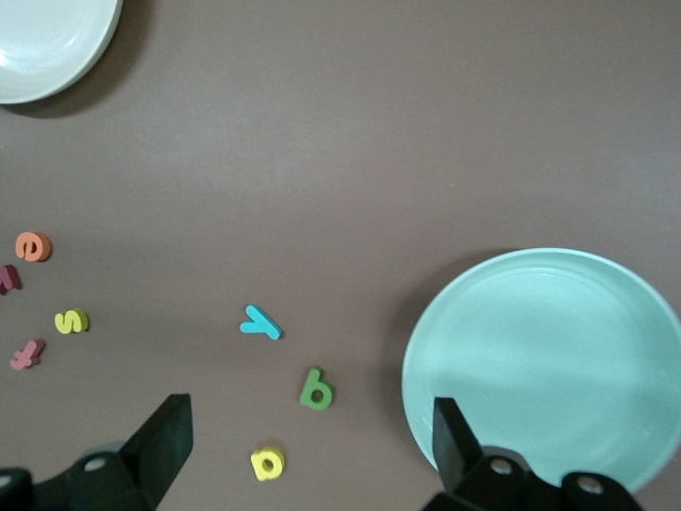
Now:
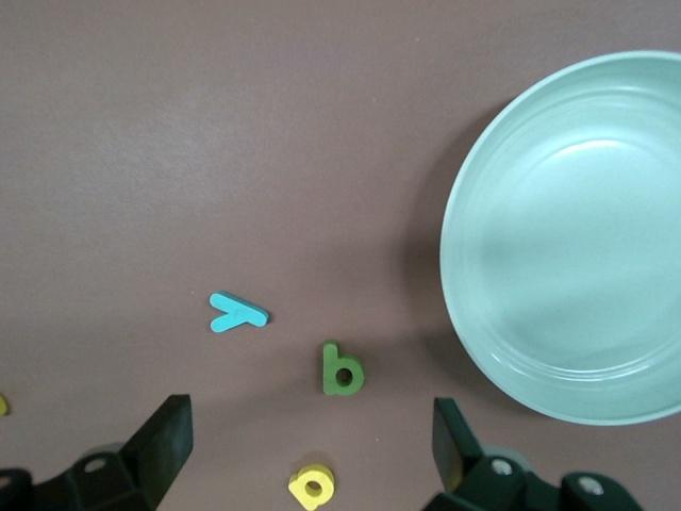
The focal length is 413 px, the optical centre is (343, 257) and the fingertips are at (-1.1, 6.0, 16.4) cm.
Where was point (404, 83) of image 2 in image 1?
[432, 211]
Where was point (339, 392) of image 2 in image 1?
[310, 406]
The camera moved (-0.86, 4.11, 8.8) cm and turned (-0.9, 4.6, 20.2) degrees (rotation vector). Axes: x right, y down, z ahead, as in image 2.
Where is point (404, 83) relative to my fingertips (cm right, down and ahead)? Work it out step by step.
In image 1: (432, 211)
Lens distortion: small
Corrected for the turn = (432, 211) rotated by (0.9, -4.6, -20.2) degrees = (377, 183)
Parallax in y = 183 - 83 = 100 px
Pixels from centre = 183 - 257 = -74 px
Depth = (focal length * move down - pixels from centre * move ahead) / parallax = (413 * 4.11 - (-74) * 8.8) / 100 = (1697.43 - (-651.2)) / 100 = 2348.63 / 100 = 23.5 cm
Right of the camera = (x - centre x) * depth / focal length = (404 - 343) * 23.5 / 413 = 3.5 cm
Down from the camera = (y - centre y) * depth / focal length = (83 - 257) * 23.5 / 413 = -9.9 cm
Offset = (right, down, depth) - fingertips = (3.5, -9.9, 23.5) - (-1.1, 6.0, 16.4) = (4.6, -15.9, 7.1) cm
Would the fingertips close on that exact spot? no
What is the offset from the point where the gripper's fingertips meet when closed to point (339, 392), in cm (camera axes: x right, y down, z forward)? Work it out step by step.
In image 1: (310, 406)
Lens distortion: small
Corrected for the turn = (310, 406) rotated by (0.9, -4.6, -20.2) degrees = (330, 407)
Parallax in y = 407 - 392 = 15 px
Pixels from centre = 407 - 257 = 150 px
Depth = (focal length * move down - pixels from centre * move ahead) / parallax = (413 * 4.11 - 150 * 8.8) / 15 = (1697.43 - 1320) / 15 = 377.43 / 15 = 25.2 cm
Right of the camera = (x - centre x) * depth / focal length = (339 - 343) * 25.2 / 413 = -0.2 cm
Down from the camera = (y - centre y) * depth / focal length = (392 - 257) * 25.2 / 413 = 8.2 cm
Offset = (right, down, depth) - fingertips = (-0.2, 8.2, 25.2) - (-1.1, 6.0, 16.4) = (0.9, 2.2, 8.8) cm
Would the fingertips close on that exact spot? no
